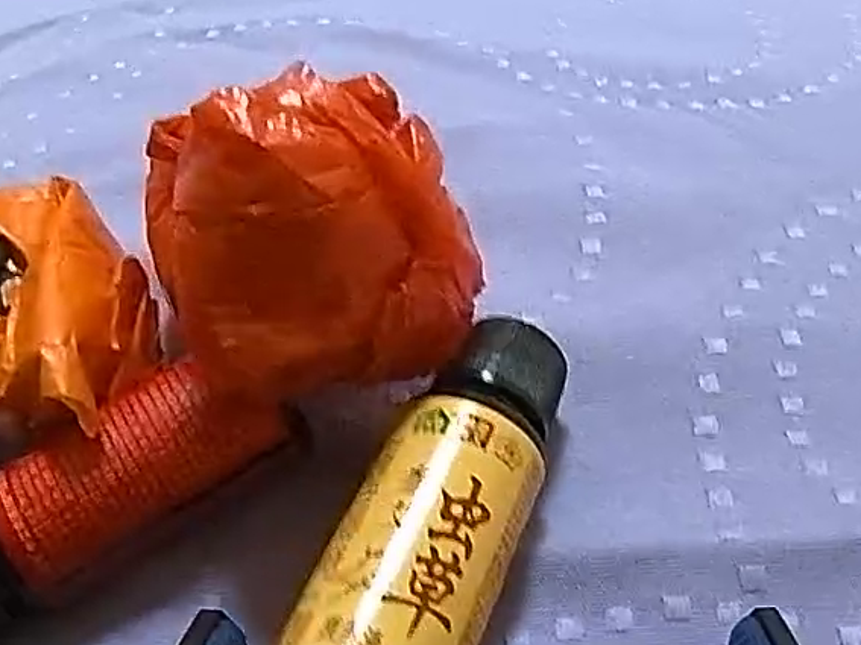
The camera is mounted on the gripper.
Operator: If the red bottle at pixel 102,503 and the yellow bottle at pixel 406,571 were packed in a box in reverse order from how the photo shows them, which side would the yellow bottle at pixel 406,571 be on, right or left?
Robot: left
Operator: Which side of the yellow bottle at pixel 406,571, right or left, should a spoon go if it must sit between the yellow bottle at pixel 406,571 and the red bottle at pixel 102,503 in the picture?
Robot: left
